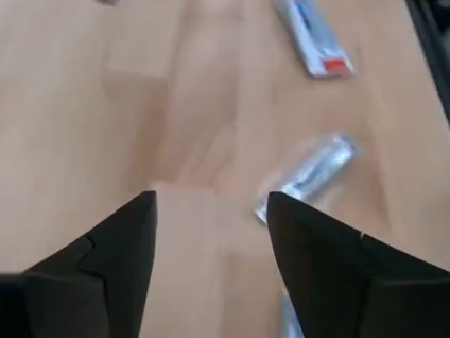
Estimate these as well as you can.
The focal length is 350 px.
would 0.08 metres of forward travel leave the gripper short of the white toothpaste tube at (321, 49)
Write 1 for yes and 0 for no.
1
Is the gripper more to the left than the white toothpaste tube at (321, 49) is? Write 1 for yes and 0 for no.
1
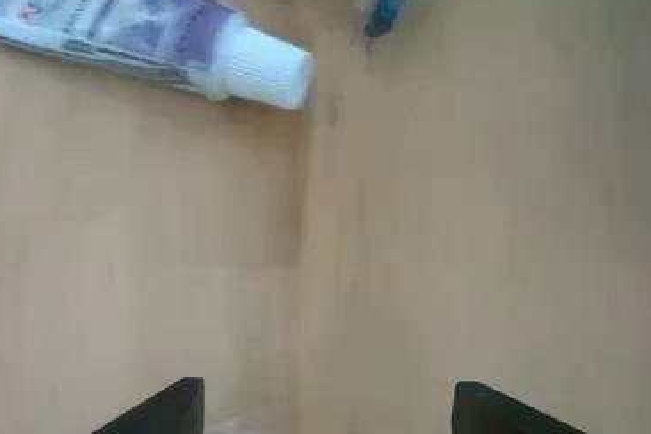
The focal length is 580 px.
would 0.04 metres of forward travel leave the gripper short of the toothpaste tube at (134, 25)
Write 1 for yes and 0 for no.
1
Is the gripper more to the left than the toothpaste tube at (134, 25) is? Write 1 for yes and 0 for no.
0
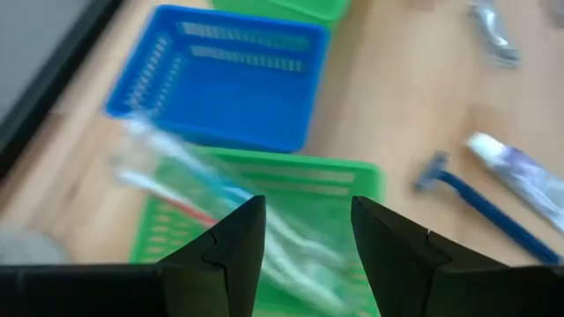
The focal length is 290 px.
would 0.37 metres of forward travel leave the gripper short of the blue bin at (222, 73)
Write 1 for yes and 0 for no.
0
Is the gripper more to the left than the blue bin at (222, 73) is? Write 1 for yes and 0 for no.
0
